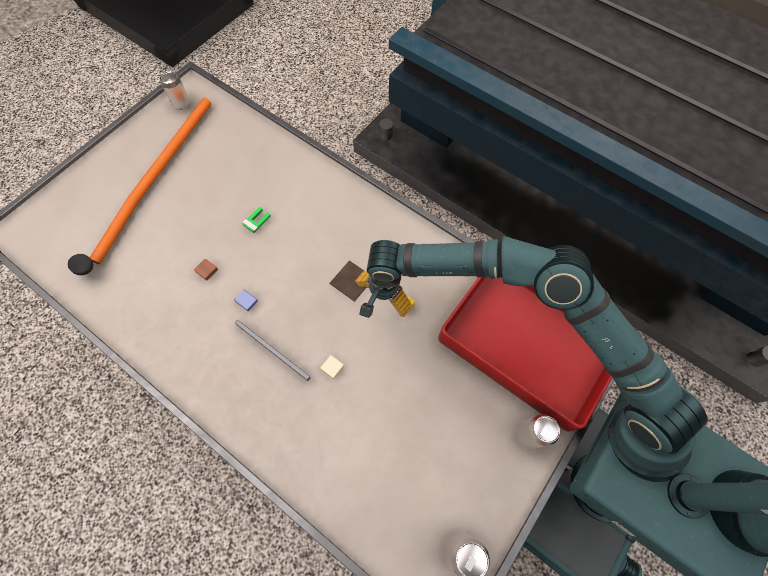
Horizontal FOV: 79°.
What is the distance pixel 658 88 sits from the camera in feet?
5.235

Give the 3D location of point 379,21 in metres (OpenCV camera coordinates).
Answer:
(-0.028, -1.682, 2.922)

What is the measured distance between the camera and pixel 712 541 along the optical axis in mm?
983

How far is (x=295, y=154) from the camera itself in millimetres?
1451

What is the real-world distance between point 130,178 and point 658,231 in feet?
5.570

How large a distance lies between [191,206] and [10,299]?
1.445 meters

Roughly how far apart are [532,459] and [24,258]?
4.798 feet

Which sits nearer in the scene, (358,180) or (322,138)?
(358,180)

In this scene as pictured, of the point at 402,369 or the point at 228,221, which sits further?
the point at 228,221

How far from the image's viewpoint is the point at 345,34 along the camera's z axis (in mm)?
2873

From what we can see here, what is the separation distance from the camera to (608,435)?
107.4 centimetres

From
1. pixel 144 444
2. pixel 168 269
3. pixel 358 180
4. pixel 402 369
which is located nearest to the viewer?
pixel 402 369

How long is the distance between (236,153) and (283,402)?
2.605ft

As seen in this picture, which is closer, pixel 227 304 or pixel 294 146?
pixel 227 304

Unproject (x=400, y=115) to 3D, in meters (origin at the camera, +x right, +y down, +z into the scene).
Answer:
(0.089, -0.936, 2.511)

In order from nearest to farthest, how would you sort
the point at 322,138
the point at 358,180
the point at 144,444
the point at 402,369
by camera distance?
the point at 402,369
the point at 358,180
the point at 144,444
the point at 322,138

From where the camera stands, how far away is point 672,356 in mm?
2103

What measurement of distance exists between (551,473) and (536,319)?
0.383m

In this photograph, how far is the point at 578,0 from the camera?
1.765m

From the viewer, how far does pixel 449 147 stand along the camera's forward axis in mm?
2432

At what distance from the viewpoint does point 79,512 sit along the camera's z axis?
1.821 m

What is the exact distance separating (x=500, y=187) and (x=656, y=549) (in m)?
1.713

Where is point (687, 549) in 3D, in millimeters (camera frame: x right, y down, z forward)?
(640, 551, 976)
